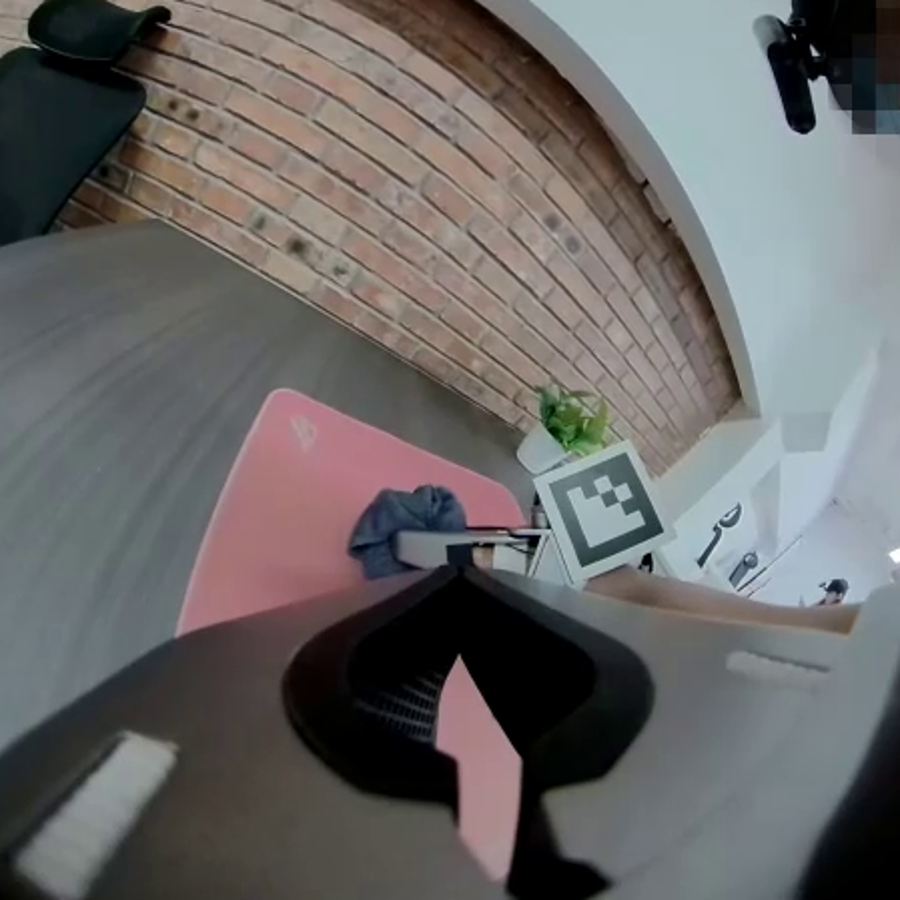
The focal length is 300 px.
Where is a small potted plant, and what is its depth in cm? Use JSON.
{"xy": [570, 427], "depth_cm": 65.0}
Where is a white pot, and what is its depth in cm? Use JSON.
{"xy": [540, 452], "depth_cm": 65.1}
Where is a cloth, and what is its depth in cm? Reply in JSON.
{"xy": [427, 510], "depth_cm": 23.3}
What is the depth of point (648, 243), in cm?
61.5
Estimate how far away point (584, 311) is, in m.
0.696
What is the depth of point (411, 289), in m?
0.594
